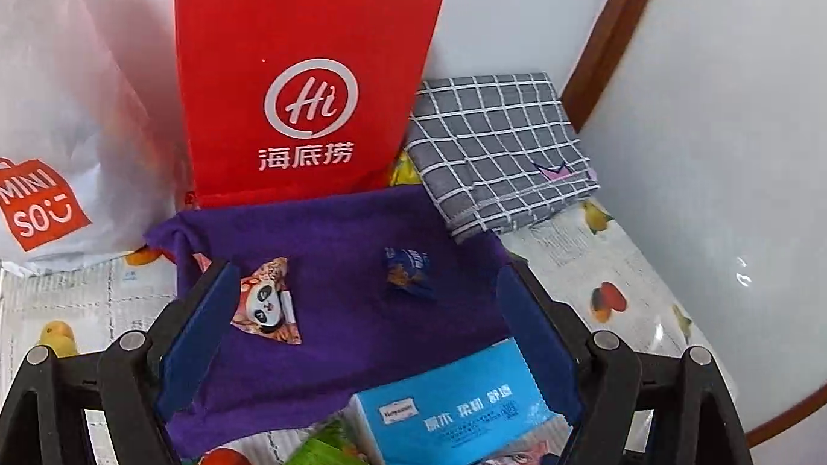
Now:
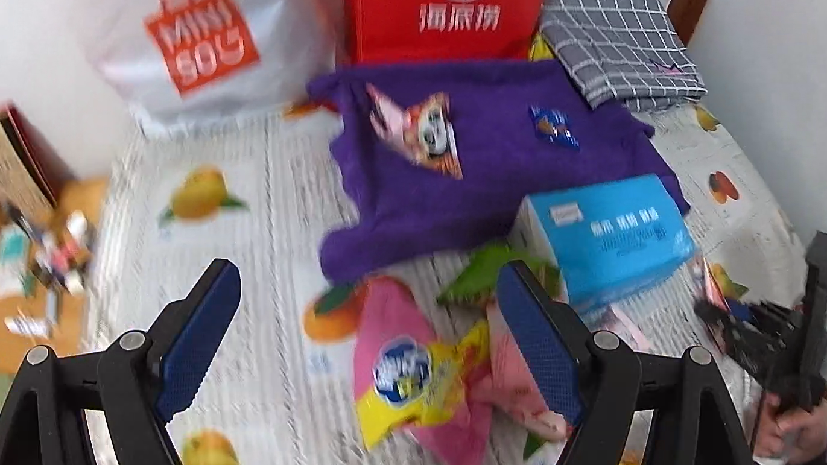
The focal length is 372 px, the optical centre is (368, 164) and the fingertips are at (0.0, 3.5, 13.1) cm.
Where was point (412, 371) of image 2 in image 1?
out of view
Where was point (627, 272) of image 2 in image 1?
[466, 459]
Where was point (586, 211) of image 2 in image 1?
[422, 405]
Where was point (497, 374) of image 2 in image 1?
out of view
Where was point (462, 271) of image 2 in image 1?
[298, 447]
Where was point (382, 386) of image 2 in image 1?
out of view
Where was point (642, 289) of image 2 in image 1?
[489, 457]
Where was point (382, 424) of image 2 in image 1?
out of view
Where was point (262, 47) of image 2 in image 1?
[88, 210]
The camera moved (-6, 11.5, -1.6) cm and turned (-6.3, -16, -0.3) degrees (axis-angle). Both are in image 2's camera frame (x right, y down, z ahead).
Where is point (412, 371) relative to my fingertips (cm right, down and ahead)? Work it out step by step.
Match in image 1: out of view, so can't triangulate
Depth ≈ 17.3 cm
Right of the camera ≈ 2.3 cm
Down from the camera ≈ 10.9 cm
From the fingertips = (right, down, depth) - fingertips = (2.3, 10.9, 17.3) - (0.0, 3.5, 13.1) = (2.3, 7.4, 4.2) cm
Is that point where the fingertips would close? no
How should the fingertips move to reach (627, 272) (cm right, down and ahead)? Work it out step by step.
Match in image 1: (466, 459)
Lens distortion: too large to triangulate
Depth ≈ 20.9 cm
Right of the camera ≈ 18.4 cm
Down from the camera ≈ 7.7 cm
From the fingertips = (right, down, depth) - fingertips = (18.4, 7.7, 20.9) - (0.0, 3.5, 13.1) = (18.4, 4.2, 7.8) cm
Is that point where the fingertips would close? no
